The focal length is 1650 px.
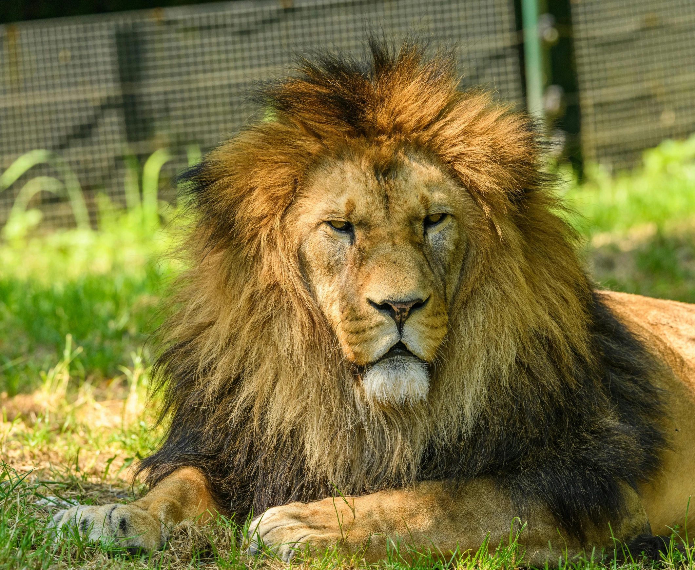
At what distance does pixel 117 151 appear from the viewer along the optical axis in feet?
53.1

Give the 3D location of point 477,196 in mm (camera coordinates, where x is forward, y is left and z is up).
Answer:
(5109, -404, 274)

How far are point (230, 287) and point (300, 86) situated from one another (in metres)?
0.67

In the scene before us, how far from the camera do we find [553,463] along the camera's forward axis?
489 centimetres

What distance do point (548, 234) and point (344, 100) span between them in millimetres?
871

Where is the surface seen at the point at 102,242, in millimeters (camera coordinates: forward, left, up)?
(14344, 2137, 367)

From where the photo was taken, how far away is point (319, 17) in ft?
52.1

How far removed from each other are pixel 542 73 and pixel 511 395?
414 inches

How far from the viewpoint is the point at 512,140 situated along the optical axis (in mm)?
5238

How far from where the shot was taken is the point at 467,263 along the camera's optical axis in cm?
508

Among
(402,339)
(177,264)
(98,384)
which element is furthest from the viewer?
(98,384)

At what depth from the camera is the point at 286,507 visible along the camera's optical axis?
187 inches

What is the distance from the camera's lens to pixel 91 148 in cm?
1614

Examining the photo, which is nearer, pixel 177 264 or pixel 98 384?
pixel 177 264

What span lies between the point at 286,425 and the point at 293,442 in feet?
0.25

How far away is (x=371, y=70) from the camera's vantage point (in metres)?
5.29

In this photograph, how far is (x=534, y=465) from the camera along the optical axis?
4.89 metres

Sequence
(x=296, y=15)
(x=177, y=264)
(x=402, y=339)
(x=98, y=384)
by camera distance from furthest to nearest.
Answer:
(x=296, y=15) → (x=98, y=384) → (x=177, y=264) → (x=402, y=339)

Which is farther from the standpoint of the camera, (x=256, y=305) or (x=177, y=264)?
(x=177, y=264)

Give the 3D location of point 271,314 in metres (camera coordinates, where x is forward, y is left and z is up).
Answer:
(5.12, 0.24, -0.09)

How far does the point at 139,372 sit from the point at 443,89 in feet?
10.1

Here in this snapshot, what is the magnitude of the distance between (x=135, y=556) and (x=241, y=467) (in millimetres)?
768

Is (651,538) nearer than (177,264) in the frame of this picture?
Yes
